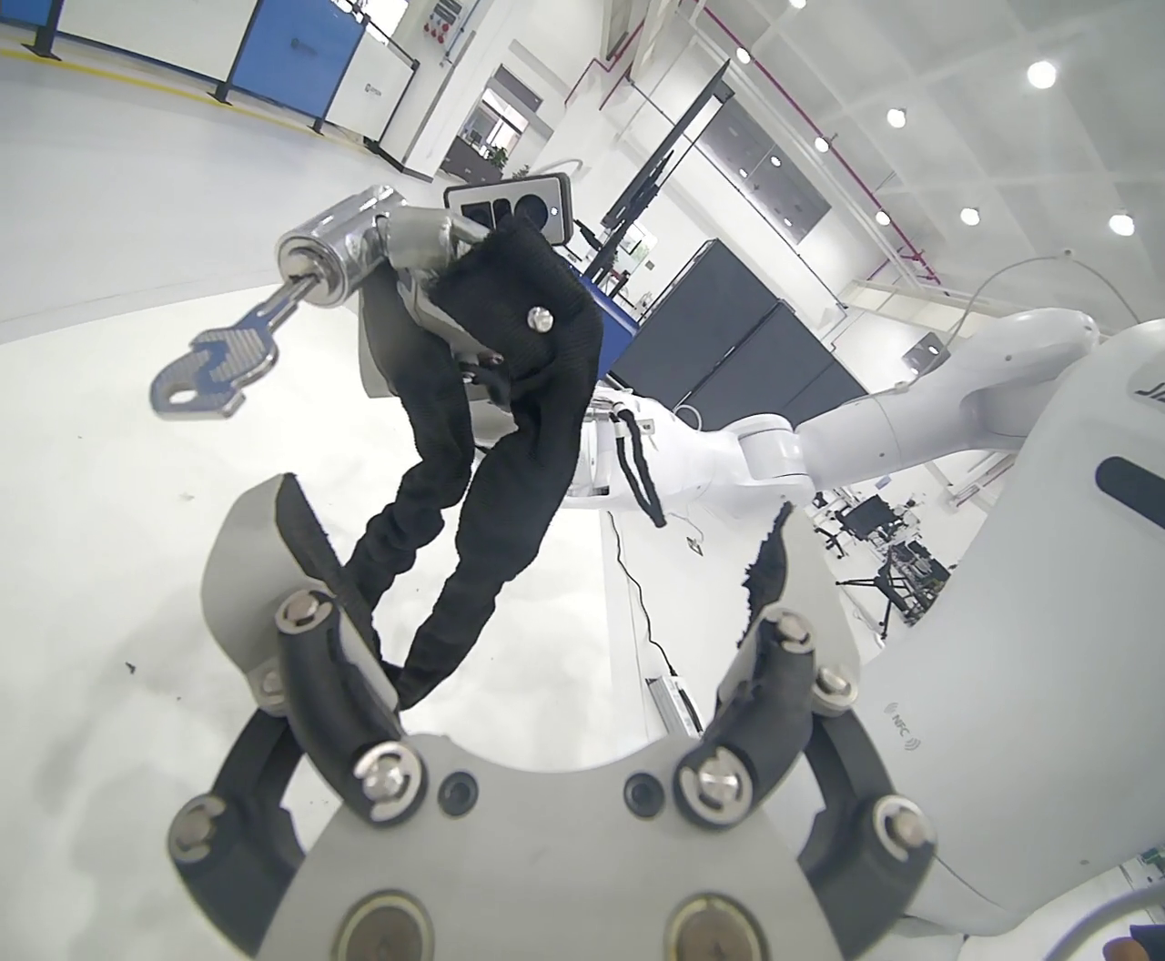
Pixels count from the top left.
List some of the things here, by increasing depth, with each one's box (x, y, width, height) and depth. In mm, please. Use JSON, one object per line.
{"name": "blue cabinet", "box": [232, 0, 132, 117], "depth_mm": 3247}
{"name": "dark gray partition panel", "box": [613, 240, 253, 190], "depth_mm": 3657}

